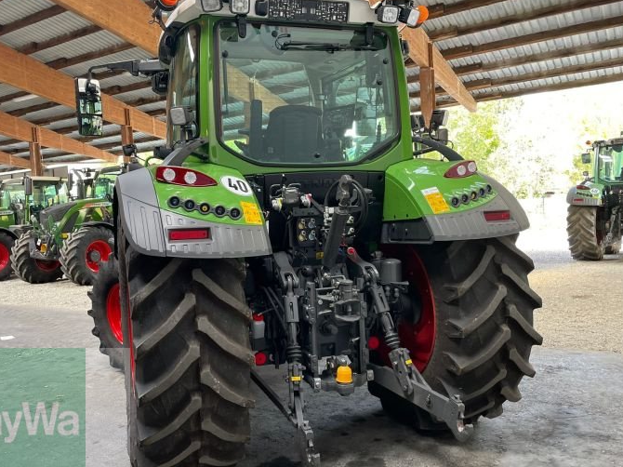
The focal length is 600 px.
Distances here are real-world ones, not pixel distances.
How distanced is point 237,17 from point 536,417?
2703 millimetres

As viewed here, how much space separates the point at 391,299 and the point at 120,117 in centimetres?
1572

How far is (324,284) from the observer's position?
2928 millimetres

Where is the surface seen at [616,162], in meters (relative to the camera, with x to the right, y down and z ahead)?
(6.20, -1.44, 12.29)

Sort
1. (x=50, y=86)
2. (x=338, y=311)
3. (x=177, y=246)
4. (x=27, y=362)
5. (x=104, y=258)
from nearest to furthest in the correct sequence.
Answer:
1. (x=177, y=246)
2. (x=338, y=311)
3. (x=27, y=362)
4. (x=104, y=258)
5. (x=50, y=86)

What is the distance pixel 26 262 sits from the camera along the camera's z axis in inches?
467

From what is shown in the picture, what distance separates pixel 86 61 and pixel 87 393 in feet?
37.8

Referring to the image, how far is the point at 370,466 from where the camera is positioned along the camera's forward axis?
2789mm

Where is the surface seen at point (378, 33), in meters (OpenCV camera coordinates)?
(0.38, -1.12, 3.36)

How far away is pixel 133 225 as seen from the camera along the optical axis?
2.41 metres

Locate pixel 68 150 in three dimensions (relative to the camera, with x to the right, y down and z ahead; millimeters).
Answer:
(-9266, -3172, 22441)

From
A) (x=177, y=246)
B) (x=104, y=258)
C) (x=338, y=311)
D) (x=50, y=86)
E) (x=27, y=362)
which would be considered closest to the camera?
(x=177, y=246)

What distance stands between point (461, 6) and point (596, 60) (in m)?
4.95

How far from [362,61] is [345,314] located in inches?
57.0

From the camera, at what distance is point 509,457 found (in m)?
2.83

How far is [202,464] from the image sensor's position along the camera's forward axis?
8.00 feet

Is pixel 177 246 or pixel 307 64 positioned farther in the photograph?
pixel 307 64

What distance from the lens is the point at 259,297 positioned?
3.11 m

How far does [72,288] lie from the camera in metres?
10.6

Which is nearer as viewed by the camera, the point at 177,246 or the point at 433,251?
the point at 177,246

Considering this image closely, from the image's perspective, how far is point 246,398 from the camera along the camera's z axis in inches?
96.1

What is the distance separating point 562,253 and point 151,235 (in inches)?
499

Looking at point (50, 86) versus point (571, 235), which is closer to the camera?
point (571, 235)
